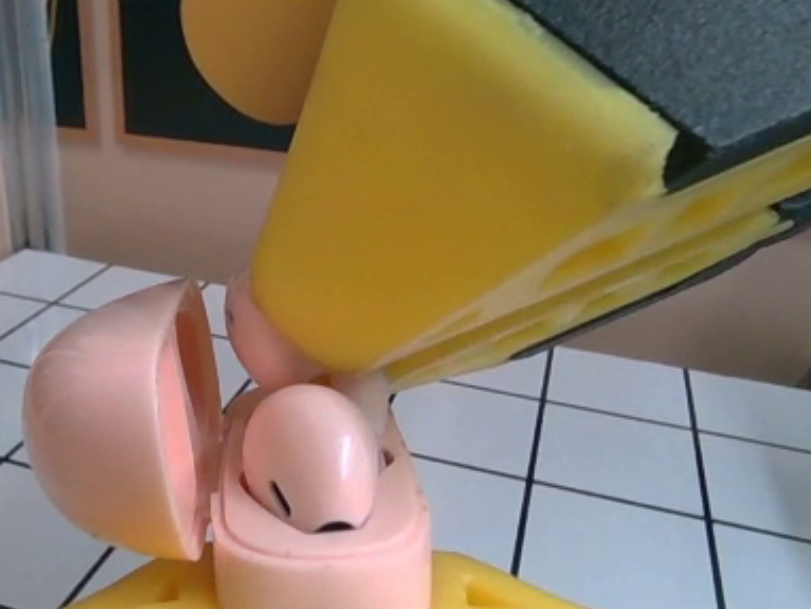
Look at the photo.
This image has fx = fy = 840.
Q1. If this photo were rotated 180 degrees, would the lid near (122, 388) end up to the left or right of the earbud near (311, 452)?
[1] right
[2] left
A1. [1]

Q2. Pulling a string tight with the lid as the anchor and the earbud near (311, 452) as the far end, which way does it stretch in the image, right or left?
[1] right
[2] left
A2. [1]

